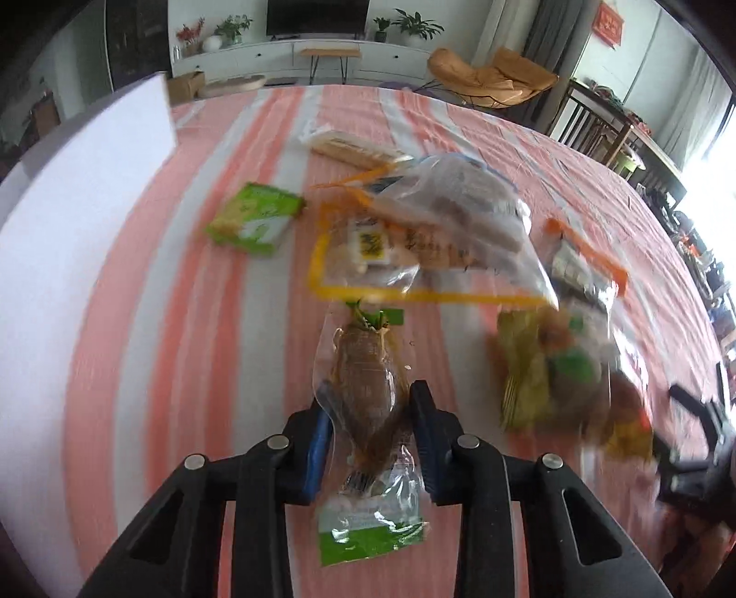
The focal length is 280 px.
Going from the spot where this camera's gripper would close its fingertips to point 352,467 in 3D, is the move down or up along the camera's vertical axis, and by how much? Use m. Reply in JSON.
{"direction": "down", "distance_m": 0.021}

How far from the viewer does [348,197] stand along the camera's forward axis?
0.685 feet

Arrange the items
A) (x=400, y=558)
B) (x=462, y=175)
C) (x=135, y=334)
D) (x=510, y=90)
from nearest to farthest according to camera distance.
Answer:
(x=400, y=558) < (x=135, y=334) < (x=462, y=175) < (x=510, y=90)

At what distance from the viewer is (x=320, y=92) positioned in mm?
341

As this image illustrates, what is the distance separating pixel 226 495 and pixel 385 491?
5.8cm

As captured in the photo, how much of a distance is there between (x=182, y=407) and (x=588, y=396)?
20.1 cm

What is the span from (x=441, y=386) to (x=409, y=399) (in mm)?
47

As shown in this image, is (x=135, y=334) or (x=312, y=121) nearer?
(x=135, y=334)

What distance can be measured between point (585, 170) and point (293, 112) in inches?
20.50

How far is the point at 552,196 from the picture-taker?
27.7cm

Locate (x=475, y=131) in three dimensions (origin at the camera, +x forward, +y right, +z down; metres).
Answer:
(0.331, 0.151, -0.270)

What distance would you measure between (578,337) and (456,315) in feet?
0.251

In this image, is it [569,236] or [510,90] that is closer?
[569,236]

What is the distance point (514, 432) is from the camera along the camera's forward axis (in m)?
0.137

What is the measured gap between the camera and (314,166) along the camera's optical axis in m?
0.226

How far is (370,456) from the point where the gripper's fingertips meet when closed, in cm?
3.9

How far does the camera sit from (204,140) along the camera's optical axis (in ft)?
0.791

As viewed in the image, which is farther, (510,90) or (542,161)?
(510,90)

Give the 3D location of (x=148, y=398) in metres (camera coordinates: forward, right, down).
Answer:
(0.117, -0.123, 0.045)

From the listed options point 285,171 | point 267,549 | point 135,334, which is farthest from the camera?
point 285,171

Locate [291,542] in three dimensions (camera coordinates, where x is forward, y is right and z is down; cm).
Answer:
(9.7, -3.7, 10.4)

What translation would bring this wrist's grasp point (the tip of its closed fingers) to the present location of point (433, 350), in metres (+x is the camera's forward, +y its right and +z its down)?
(0.025, 0.034, -0.016)

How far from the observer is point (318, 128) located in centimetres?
26.8

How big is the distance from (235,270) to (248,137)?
0.642 ft

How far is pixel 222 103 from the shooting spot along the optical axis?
30.6 centimetres

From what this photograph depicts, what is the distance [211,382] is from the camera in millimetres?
129

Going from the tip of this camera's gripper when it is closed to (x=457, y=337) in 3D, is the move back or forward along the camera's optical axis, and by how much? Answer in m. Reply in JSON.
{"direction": "forward", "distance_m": 0.031}
